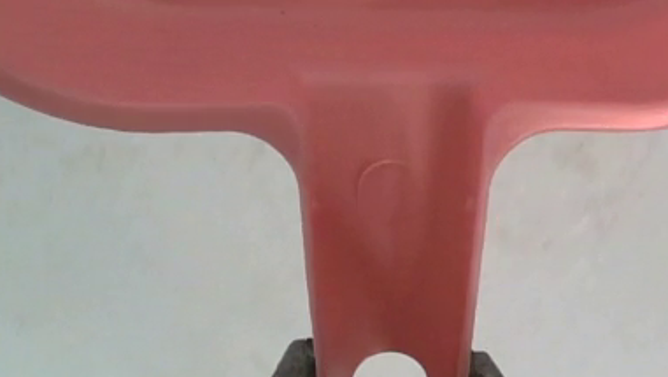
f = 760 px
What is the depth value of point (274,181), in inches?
Maybe 11.0 in.
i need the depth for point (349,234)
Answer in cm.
10.7 cm, roughly.
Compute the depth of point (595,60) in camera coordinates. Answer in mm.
The camera is 105 mm from point (595,60).
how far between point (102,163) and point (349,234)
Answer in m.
Roughly 0.204 m in a straight line.
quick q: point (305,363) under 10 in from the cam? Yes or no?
yes
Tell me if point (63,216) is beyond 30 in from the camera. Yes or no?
no
